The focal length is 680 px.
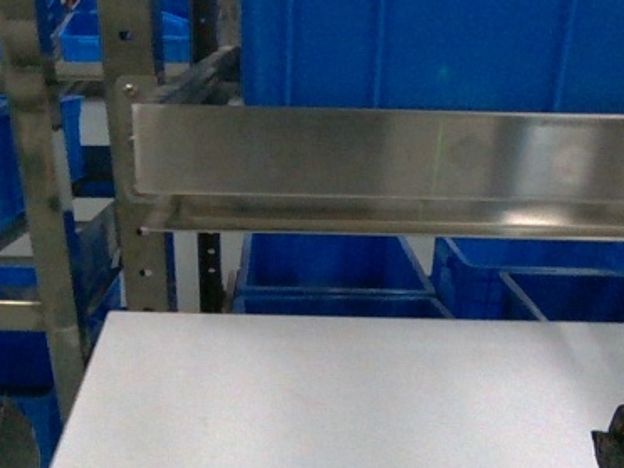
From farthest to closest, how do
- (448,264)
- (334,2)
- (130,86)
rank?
(448,264) → (130,86) → (334,2)

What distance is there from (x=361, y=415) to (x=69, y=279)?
36.5 cm

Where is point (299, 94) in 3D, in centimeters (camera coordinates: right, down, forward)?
(-1.1, -10.8, 54.1)

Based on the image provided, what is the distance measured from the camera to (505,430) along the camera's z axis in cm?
48.9

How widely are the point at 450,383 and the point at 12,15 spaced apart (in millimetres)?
470

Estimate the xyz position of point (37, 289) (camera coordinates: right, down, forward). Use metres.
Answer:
(-0.291, 0.058, 0.699)

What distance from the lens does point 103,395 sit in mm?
501

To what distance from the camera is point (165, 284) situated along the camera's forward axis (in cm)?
73.5

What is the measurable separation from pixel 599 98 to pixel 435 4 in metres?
0.148

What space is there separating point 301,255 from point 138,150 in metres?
1.004

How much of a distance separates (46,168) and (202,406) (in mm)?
293

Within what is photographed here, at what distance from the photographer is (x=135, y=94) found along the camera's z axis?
0.635m

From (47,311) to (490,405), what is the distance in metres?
0.465

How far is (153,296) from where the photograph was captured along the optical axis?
743mm

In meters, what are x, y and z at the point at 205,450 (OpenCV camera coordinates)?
(-0.074, 0.149, 0.453)

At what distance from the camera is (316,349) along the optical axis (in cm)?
56.8

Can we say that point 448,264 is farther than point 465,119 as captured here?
Yes

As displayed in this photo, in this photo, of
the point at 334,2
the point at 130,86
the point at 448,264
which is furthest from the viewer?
the point at 448,264

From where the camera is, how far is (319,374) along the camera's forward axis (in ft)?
1.765

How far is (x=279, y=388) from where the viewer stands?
0.519 meters

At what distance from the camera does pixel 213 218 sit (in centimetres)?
57.7

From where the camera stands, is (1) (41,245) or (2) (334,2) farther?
(1) (41,245)

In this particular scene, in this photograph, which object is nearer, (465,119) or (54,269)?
(465,119)
